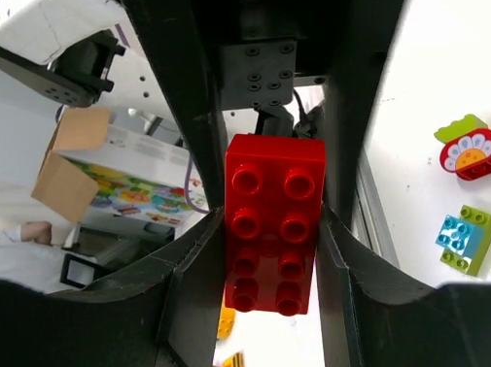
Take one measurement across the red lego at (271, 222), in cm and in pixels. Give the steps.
True span ≈ 6.4 cm
Opposite edges: (267, 311), (276, 136)
Apparent span = sqrt((276 - 267)^2 + (311 - 136)^2) = 175 px
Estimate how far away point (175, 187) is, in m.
0.889
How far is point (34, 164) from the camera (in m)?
2.814
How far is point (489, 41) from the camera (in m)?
0.447
